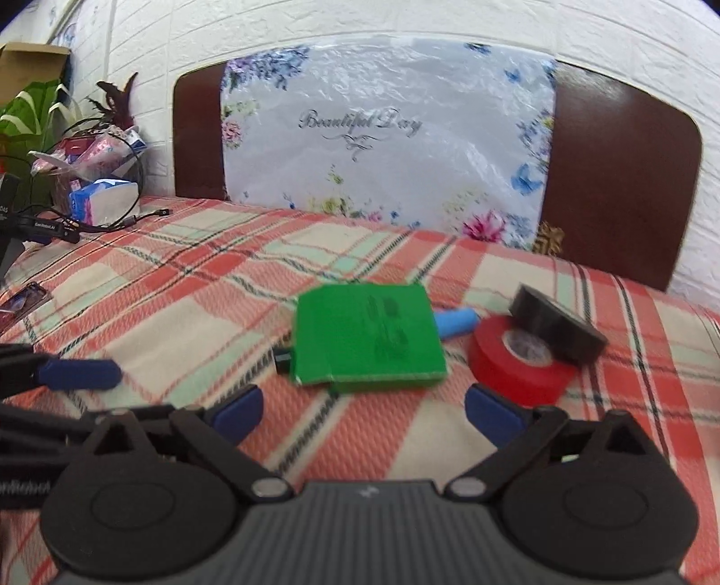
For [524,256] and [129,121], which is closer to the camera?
[524,256]

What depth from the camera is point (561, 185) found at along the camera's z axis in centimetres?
31.3

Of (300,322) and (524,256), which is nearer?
(300,322)

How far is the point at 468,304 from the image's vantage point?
9.69 inches

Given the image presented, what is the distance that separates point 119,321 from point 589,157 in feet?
1.565

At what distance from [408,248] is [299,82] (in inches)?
11.10

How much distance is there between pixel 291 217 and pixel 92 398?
319 mm

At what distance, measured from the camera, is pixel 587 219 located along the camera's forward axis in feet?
1.035

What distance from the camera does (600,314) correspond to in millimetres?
242

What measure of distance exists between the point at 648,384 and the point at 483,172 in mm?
279

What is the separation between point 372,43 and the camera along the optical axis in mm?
314

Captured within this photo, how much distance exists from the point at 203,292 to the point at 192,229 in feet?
0.576

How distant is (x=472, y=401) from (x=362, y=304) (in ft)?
0.270

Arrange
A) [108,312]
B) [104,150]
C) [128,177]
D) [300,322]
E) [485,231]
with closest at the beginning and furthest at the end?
1. [300,322]
2. [108,312]
3. [485,231]
4. [104,150]
5. [128,177]

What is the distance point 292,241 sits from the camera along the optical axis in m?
0.330

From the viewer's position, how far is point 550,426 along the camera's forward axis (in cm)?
7.7

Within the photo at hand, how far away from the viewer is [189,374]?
0.171 m

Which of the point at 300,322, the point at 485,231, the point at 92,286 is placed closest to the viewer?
the point at 300,322

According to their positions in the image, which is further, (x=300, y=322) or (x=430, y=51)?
(x=430, y=51)

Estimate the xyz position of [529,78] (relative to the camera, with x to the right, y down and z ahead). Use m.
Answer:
(0.176, -0.255, 0.271)

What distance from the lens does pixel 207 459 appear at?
6.3 cm

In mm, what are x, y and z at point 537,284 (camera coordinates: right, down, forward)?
(153, -26, 278)

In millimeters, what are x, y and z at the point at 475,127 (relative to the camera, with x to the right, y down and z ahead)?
(120, -207, 322)
